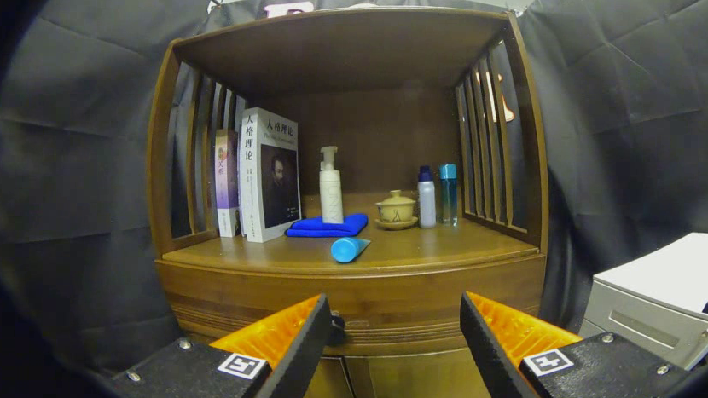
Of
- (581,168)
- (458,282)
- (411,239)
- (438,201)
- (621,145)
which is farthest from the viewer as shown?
(581,168)

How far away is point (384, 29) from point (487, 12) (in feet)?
0.547

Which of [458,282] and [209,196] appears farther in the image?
[209,196]

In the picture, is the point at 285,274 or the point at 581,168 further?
the point at 581,168

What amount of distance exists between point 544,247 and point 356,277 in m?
0.236

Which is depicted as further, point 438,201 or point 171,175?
point 171,175

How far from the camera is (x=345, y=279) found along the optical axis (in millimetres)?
311

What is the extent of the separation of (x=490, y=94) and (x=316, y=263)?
0.434m

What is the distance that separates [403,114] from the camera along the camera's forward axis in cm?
65.6

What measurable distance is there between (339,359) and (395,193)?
37.7cm

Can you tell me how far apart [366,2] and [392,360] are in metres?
1.966

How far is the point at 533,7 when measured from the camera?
0.973 m

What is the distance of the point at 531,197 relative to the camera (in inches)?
12.09

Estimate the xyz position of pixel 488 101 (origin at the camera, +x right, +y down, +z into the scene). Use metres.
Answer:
(0.234, -0.197, 0.425)

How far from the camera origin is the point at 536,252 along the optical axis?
0.294 m

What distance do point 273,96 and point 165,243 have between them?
1.634ft

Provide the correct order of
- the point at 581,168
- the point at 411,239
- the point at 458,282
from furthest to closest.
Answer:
the point at 581,168
the point at 411,239
the point at 458,282

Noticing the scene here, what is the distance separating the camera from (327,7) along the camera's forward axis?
133.6 centimetres

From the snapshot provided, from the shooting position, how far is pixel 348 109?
2.192 feet

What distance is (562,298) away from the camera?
940 millimetres

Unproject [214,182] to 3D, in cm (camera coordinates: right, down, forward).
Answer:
(-28.4, -3.2, 51.7)

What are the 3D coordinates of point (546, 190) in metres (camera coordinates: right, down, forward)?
(0.232, -0.008, 0.282)

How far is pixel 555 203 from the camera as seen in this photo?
1.027 metres
